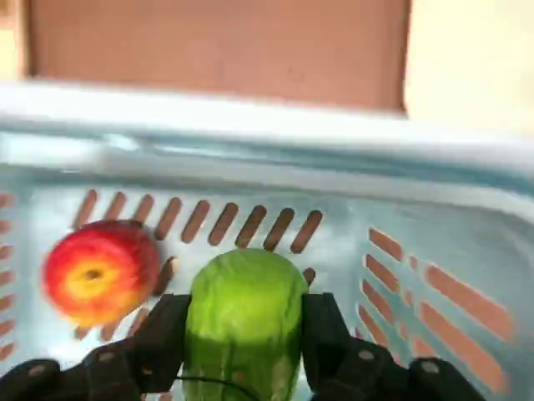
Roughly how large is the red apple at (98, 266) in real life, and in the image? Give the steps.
Physical span: about 6.2 cm
Endpoints: (73, 232), (131, 310)
Apparent span = sqrt((131 - 73)^2 + (310 - 232)^2) = 97 px
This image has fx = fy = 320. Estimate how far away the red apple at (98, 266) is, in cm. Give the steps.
Distance from the camera = focal length * physical span / apparent span = 320 * 6.2 / 97 = 20.5 cm
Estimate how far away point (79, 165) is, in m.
0.08
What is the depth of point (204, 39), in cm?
23.3
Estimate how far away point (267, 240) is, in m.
0.25
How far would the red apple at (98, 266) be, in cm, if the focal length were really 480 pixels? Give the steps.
Distance from the camera = focal length * physical span / apparent span = 480 * 6.2 / 97 = 30.7 cm
